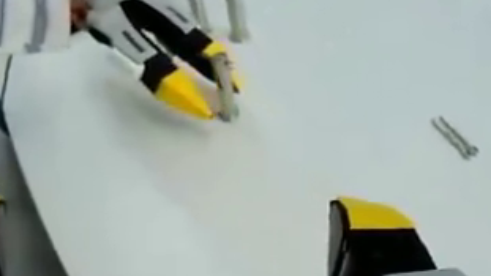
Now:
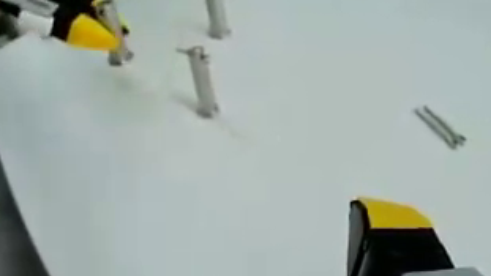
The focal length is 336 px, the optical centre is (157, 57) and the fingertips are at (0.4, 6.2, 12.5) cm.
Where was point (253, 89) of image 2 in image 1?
[273, 95]
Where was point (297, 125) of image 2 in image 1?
[315, 133]
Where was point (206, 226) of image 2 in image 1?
[224, 232]
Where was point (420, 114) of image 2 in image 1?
[435, 124]
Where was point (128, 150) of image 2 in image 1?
[149, 155]
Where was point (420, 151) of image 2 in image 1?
[433, 161]
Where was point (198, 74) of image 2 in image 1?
[220, 80]
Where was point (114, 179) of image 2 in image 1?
[135, 183]
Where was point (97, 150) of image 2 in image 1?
[117, 154]
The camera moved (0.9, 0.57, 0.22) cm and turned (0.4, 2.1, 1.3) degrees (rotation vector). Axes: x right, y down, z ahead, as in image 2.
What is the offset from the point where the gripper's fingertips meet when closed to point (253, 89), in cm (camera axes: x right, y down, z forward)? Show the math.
In image 1: (273, 95)
Lens distortion: small
With the camera's turn undone = (273, 95) rotated by (-0.4, -2.1, -1.3) degrees = (260, 94)
Disparity in x = 260 - 253 = 7 px, too small to triangulate
Estimated depth ≈ 30.2 cm
Right of the camera ≈ 8.9 cm
Down from the camera ≈ 3.0 cm
From the fingertips = (right, down, depth) - fingertips = (8.9, 3.0, 30.2) - (0.4, 6.2, 12.5) = (8.5, -3.2, 17.7) cm
Is that point where the fingertips would close? no
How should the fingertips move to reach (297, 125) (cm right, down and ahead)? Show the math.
In image 1: (315, 133)
Lens distortion: too large to triangulate
Estimated depth ≈ 24.5 cm
Right of the camera ≈ 11.1 cm
Down from the camera ≈ 5.4 cm
From the fingertips = (right, down, depth) - fingertips = (11.1, 5.4, 24.5) - (0.4, 6.2, 12.5) = (10.7, -0.8, 12.0) cm
Is that point where the fingertips would close? no
